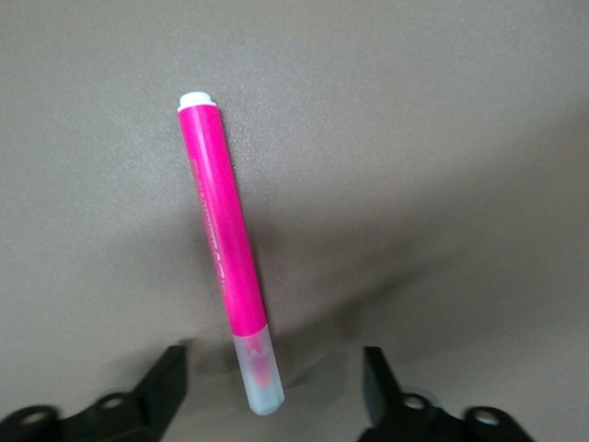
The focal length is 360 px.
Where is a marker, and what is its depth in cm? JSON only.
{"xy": [199, 115], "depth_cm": 12.9}
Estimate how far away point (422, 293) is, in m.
0.16
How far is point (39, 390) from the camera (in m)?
0.15
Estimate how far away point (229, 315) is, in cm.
14.2
